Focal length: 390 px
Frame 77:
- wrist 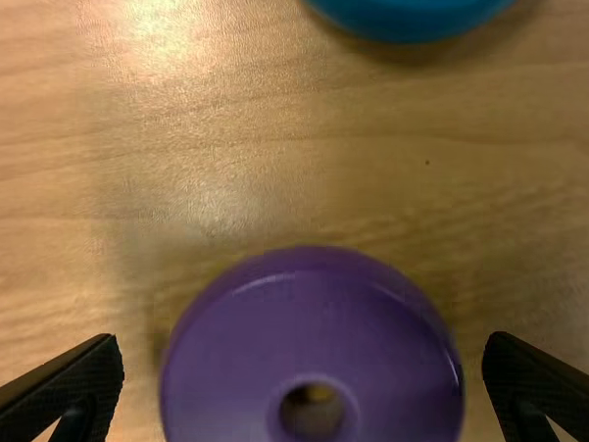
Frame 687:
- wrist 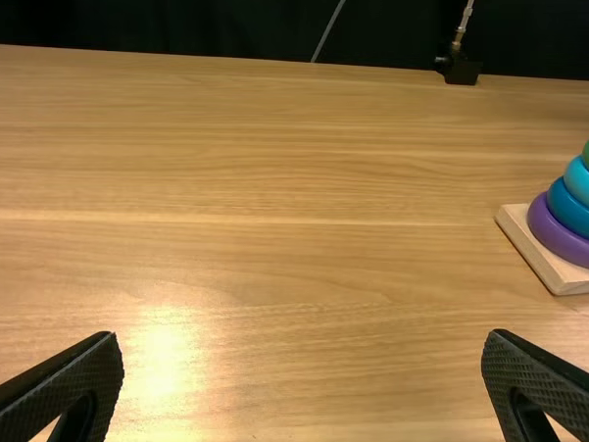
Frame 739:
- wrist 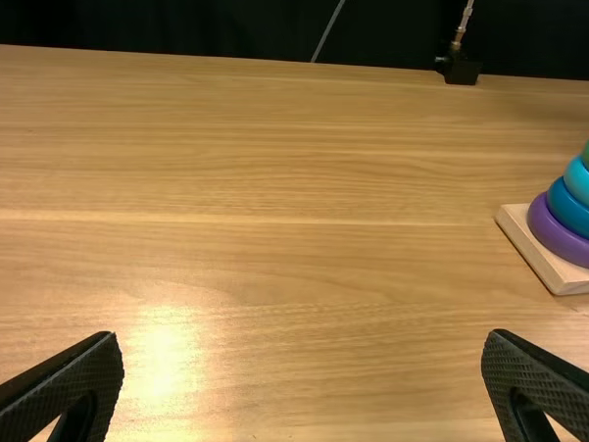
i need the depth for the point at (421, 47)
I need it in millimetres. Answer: Approx. 589 mm.
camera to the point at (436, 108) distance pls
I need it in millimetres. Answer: Approx. 492 mm.
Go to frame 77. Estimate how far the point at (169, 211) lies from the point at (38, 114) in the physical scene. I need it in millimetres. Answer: Approx. 42 mm.
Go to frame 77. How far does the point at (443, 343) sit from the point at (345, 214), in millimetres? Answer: Approx. 40 mm.
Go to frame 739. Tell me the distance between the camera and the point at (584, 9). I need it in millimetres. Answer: Approx. 573 mm.
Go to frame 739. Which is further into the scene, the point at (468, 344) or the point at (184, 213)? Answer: The point at (184, 213).
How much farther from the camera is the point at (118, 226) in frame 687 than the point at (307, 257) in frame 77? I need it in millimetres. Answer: 206 mm.
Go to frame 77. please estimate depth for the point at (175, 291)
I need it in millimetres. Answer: Approx. 108 mm.
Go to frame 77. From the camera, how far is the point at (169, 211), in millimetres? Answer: Approx. 104 mm.
